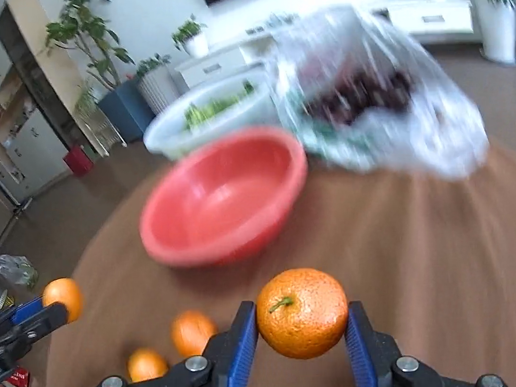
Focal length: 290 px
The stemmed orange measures 3.7 cm across.
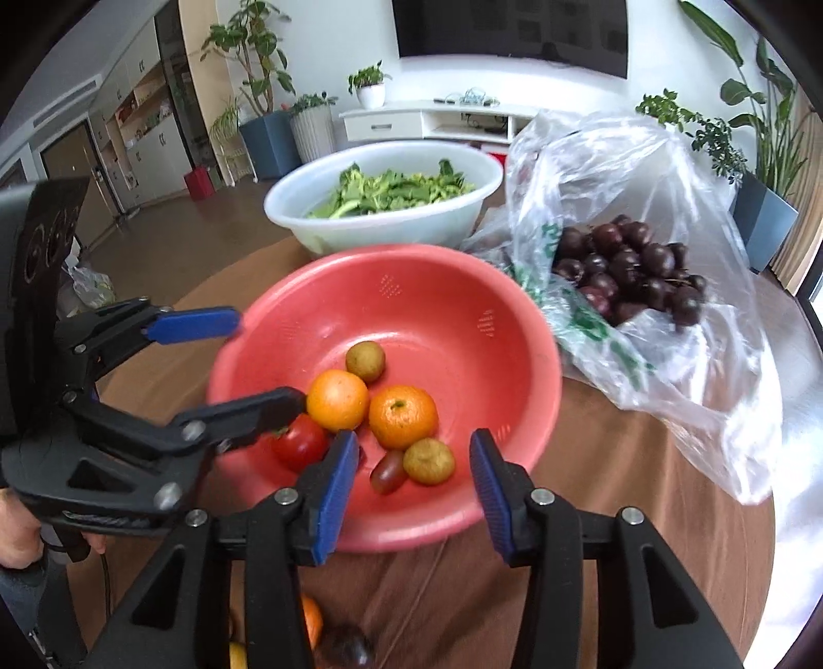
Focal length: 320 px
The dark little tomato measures 1.8 cm across.
